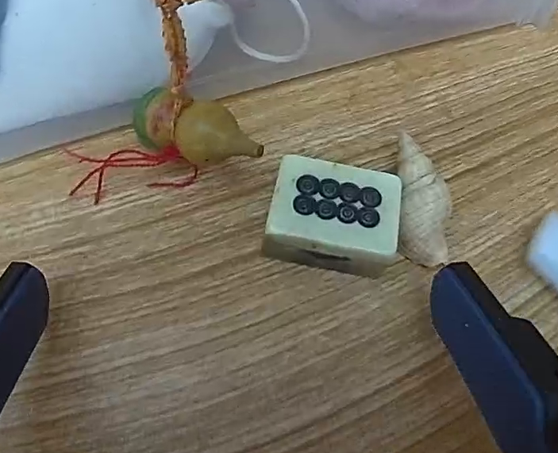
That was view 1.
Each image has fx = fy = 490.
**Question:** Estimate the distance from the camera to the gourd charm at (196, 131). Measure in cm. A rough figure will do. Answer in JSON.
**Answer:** {"value_cm": 12}

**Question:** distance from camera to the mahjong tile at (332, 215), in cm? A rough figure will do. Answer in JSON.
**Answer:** {"value_cm": 12}

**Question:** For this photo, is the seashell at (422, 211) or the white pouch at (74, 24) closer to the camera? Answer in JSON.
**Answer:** {"value": "white pouch"}

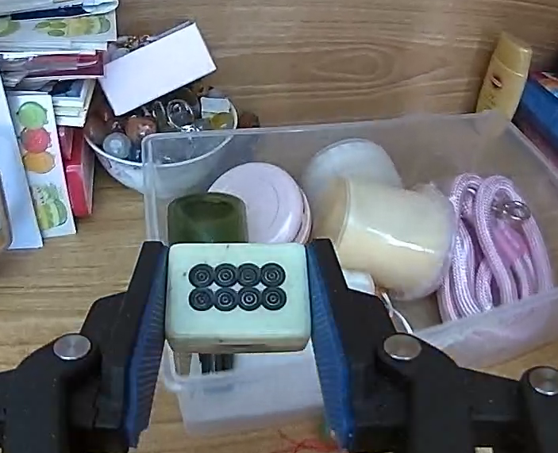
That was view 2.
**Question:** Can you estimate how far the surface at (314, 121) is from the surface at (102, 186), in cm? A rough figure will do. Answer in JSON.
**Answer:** {"value_cm": 20}

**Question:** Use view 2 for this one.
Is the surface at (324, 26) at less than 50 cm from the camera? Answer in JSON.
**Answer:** {"value": true}

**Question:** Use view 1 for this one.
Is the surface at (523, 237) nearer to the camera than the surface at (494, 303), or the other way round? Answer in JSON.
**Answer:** {"value": "surface at (494, 303)"}

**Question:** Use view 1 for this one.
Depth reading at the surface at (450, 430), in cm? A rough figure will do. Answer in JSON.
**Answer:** {"value_cm": 12}

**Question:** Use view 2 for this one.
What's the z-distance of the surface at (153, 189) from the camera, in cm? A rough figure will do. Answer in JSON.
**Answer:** {"value_cm": 24}

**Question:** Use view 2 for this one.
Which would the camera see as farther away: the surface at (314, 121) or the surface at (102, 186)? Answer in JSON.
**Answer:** {"value": "surface at (314, 121)"}

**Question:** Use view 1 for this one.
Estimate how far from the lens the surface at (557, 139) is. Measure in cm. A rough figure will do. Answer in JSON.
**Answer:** {"value_cm": 16}

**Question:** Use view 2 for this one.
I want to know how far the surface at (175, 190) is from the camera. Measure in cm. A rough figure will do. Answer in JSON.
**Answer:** {"value_cm": 31}

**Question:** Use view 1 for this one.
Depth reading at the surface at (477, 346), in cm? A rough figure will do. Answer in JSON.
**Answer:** {"value_cm": 9}

